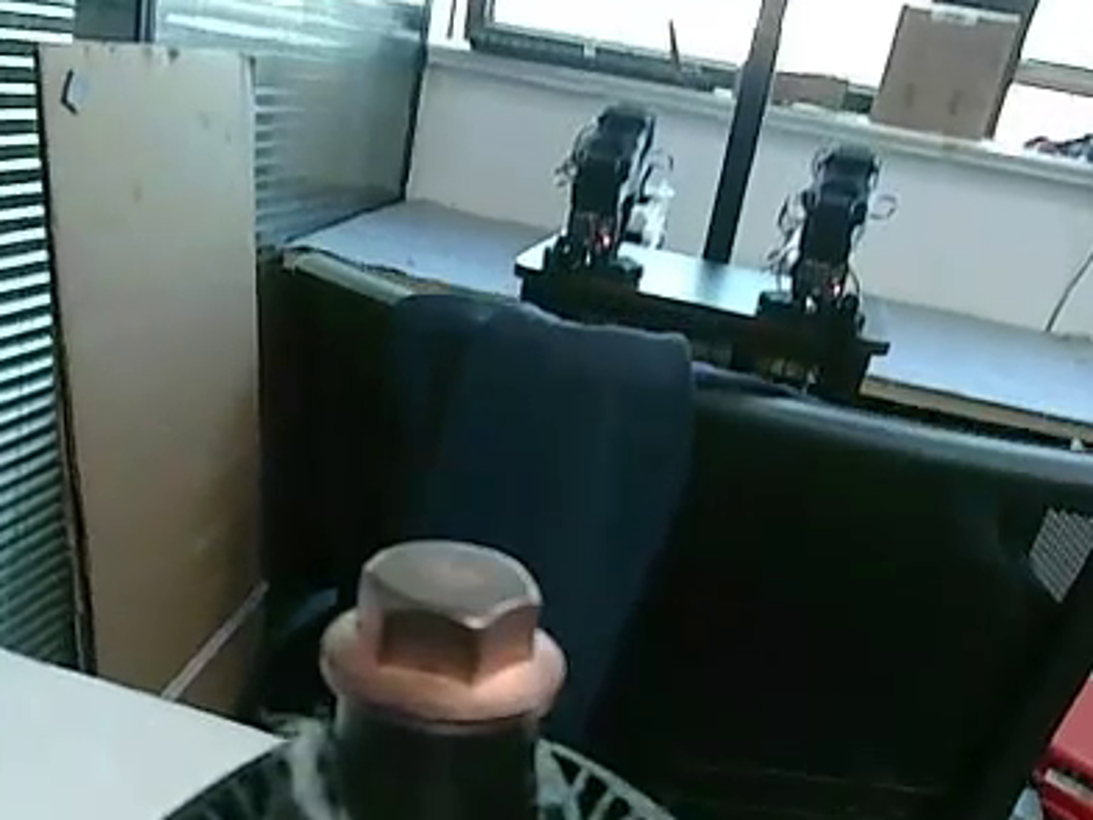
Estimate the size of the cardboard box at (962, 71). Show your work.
Physical span ≈ 17.4 cm
Edges: (889, 59), (1006, 79)
Apparent span = √((1006 - 889)² + (79 - 59)²) = 119 px
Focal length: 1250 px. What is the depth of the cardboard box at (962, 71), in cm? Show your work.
Depth = focal length × physical span / apparent span = 1250 × 17.4 / 119 = 182.8 cm
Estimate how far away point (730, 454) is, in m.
0.588
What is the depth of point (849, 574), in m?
0.616
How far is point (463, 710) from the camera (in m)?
0.113
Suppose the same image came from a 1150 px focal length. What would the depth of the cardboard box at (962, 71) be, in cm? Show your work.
Depth = focal length × physical span / apparent span = 1150 × 17.4 / 119 = 168.2 cm
